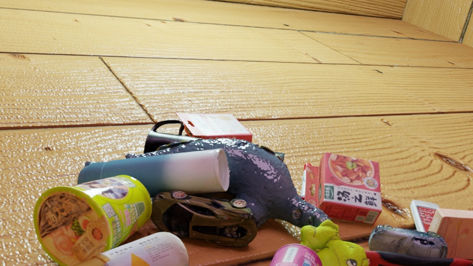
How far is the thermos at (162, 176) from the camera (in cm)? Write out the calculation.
Edges: (77, 180), (229, 169)
Physical span across the line of sight ≈ 22.6 cm
Span in pixels = √((229 − 77)² + (180 − 169)²) = 152 px
Focal length ≈ 510 px
Distance from the camera = focal length × physical span / span in pixels = 510 × 22.6 / 152 = 75.8 cm
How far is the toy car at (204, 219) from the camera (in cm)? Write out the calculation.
Edges: (151, 213), (257, 228)
Physical span across the line of sight ≈ 15.4 cm
Span in pixels = √((257 − 151)² + (228 − 213)²) = 107 px
Distance from the camera = focal length × physical span / span in pixels = 510 × 15.4 / 107 = 73.4 cm
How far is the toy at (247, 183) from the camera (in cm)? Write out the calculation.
Edges: (126, 156), (327, 218)
Physical span across the line of sight ≈ 33.8 cm
Span in pixels = √((327 − 126)² + (218 − 156)²) = 210 px
Distance from the camera = focal length × physical span / span in pixels = 510 × 33.8 / 210 = 82.1 cm
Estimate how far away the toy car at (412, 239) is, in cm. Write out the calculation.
Edges: (369, 236), (447, 247)
Physical span across the line of sight ≈ 12.1 cm
Span in pixels = √((447 − 369)² + (247 − 236)²) = 79 px
Distance from the camera = focal length × physical span / span in pixels = 510 × 12.1 / 79 = 78.1 cm
